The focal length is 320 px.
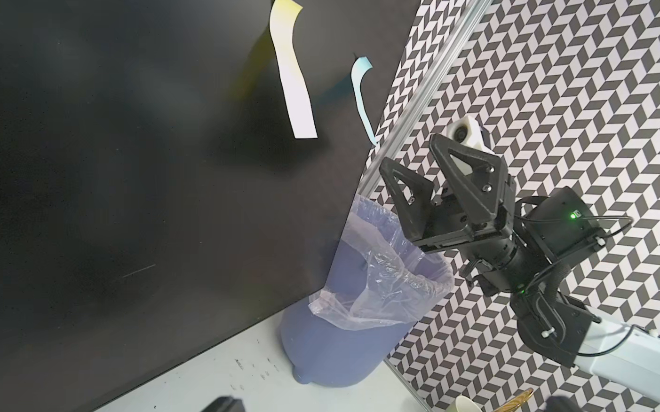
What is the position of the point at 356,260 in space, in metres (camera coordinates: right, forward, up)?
(0.039, 0.417, -0.069)

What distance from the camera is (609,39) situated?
53.8 centimetres

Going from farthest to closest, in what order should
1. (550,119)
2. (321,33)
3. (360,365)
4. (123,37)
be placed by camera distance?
(550,119) → (360,365) → (321,33) → (123,37)

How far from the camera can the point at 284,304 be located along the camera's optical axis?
0.35 m

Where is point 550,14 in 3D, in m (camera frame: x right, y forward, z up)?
(0.439, 0.592, 0.357)

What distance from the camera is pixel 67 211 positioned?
0.496 feet

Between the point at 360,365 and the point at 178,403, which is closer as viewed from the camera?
the point at 178,403

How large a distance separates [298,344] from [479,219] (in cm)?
37.5

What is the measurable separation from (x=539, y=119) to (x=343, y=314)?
0.54 m

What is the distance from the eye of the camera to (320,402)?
1.731 feet

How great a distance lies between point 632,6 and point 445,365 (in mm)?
770

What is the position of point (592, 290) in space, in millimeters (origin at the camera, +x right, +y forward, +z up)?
(506, 542, -152)

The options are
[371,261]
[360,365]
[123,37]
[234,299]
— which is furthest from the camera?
[360,365]

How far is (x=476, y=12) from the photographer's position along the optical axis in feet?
2.16

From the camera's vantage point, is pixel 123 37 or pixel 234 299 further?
pixel 234 299

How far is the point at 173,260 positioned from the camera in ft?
0.68

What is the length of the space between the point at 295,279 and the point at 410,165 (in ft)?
1.62

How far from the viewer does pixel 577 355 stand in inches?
11.02

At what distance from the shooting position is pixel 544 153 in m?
0.60

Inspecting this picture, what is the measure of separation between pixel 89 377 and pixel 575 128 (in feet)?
2.48

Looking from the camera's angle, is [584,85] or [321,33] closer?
[321,33]

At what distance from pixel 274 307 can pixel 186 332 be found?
10.8 cm

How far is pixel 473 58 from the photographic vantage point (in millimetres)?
675
